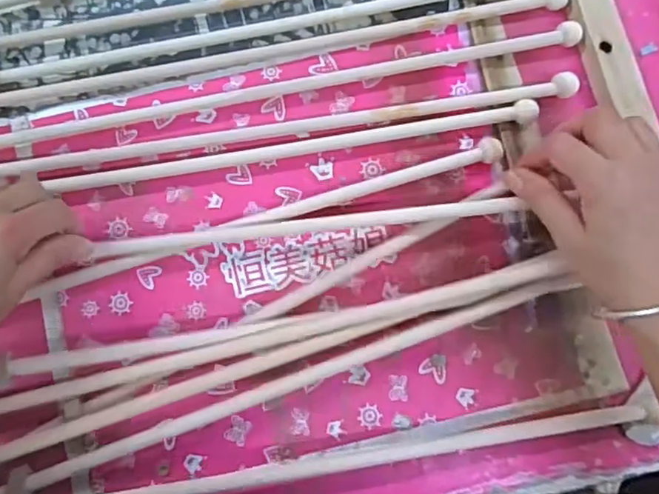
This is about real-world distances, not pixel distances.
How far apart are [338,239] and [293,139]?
8.4 centimetres

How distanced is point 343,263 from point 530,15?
0.250 metres

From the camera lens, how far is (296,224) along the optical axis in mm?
455

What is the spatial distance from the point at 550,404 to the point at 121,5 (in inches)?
17.42

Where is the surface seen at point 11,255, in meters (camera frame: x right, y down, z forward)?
(-0.195, 0.005, 0.338)

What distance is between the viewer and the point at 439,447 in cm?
45.8

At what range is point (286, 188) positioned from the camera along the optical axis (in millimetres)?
457

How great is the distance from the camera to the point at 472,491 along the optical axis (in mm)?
460

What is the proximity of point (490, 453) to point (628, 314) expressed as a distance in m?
0.141

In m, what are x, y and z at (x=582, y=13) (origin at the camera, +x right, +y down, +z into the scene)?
(0.192, -0.184, 0.485)

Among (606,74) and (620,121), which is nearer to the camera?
(620,121)

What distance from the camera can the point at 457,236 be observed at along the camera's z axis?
1.534 feet

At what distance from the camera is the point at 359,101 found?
46.8 cm

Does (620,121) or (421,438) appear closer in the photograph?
(620,121)

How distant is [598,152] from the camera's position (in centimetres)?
40.6

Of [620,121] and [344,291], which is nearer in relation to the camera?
[620,121]

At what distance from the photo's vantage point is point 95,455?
0.411 metres

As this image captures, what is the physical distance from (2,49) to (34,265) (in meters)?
0.194

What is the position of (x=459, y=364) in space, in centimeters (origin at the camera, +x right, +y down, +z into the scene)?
(8.8, 8.2, 46.5)

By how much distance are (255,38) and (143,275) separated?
0.209 metres

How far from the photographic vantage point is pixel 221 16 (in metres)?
0.458
